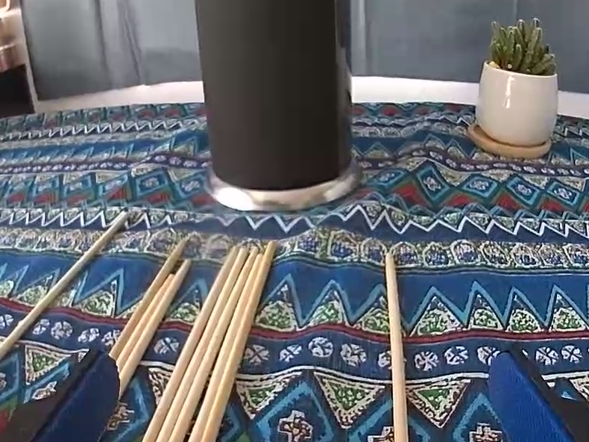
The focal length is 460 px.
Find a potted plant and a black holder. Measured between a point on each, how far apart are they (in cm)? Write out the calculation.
Potted plant: at (515, 92), depth ~ 35.3 cm
Black holder: at (273, 78), depth ~ 27.4 cm
Offset in the image plane ~ 20.3 cm
Depth offset = 35.3 - 27.4 = 7.9 cm
Total distance = sqrt(offset in the image plane**2 + depth offset**2) = sqrt(20.3**2 + 7.9**2) = 21.8 cm
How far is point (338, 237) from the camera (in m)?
0.270
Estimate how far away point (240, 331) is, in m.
0.204
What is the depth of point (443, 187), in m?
0.328
